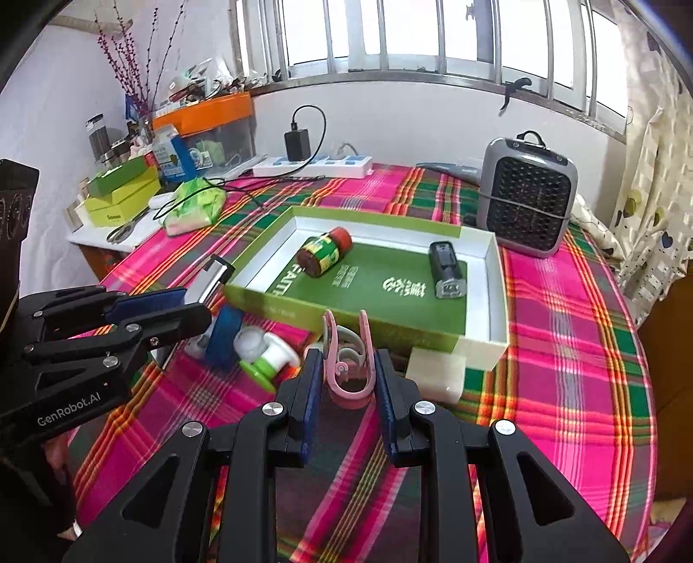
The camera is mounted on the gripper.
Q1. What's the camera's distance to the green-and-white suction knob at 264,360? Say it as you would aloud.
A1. seven inches

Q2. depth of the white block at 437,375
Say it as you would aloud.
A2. six inches

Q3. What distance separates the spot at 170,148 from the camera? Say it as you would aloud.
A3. twenty inches

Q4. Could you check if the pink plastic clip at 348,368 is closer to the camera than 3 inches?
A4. no

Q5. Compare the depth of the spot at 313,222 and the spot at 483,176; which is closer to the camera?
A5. the spot at 483,176

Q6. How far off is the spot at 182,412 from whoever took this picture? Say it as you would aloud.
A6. six inches

